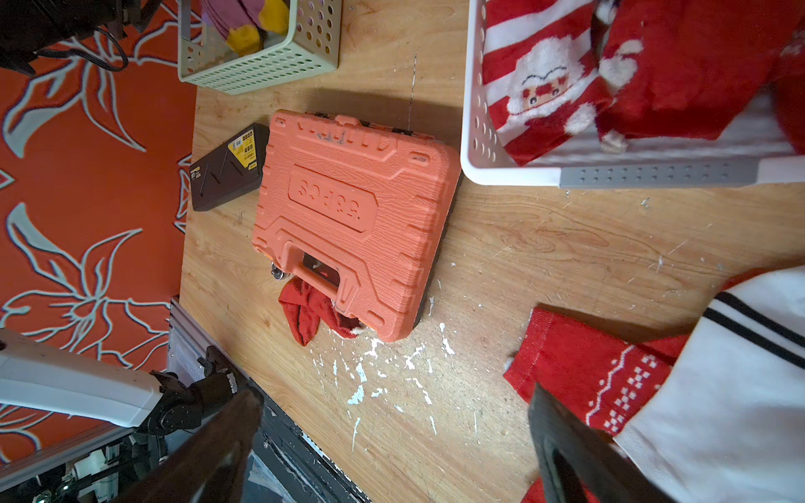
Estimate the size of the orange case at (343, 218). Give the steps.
Physical span ≈ 19.5 cm
Opposite edges: (322, 292), (372, 124)
Span in the image = sqrt((372 - 322)^2 + (292 - 124)^2) = 175 px
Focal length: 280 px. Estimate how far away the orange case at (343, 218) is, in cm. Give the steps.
Distance = focal length * physical span / span in the image = 280 * 19.5 / 175 = 31.2 cm
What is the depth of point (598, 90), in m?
0.196
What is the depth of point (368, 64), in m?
0.354
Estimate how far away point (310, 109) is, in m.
0.416
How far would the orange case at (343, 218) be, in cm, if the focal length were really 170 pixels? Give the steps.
Distance = focal length * physical span / span in the image = 170 * 19.5 / 175 = 18.9 cm
